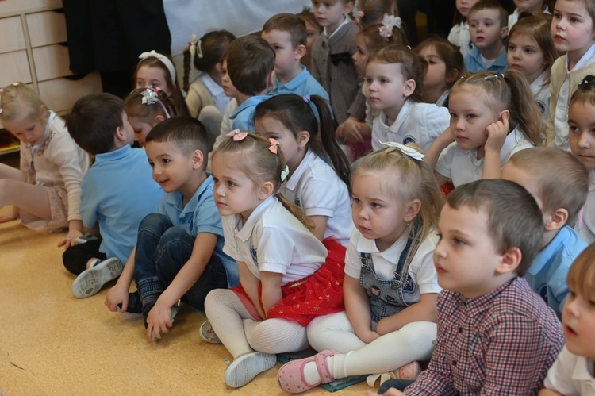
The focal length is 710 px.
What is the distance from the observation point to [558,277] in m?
1.63

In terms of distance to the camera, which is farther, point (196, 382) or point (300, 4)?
point (300, 4)

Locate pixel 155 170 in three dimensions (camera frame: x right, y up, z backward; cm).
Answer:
(-45, 9, -224)

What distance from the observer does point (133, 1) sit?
3.80m

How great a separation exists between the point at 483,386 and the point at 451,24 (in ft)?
10.9

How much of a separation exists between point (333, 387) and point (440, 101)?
4.76 ft

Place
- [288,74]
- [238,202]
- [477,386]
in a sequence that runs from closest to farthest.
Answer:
[477,386] → [238,202] → [288,74]

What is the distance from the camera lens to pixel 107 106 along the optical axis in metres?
2.55

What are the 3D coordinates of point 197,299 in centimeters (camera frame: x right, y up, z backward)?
(-31, -32, -222)

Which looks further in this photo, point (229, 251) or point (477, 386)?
point (229, 251)

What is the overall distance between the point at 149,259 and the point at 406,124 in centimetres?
101

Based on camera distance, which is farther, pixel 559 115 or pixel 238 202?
pixel 559 115

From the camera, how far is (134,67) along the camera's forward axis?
12.7 ft

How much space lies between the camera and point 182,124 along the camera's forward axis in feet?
7.47

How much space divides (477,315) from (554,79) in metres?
1.47

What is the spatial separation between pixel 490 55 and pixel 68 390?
2.28m

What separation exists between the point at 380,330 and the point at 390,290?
0.11 metres

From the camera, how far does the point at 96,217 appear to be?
259 cm

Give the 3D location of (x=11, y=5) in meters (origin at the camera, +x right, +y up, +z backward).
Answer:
(-1.56, 1.05, -3.89)

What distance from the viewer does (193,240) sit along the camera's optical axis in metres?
2.21

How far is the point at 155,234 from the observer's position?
88.7 inches

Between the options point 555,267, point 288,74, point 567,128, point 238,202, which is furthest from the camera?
point 288,74

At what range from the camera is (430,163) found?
2.31 m
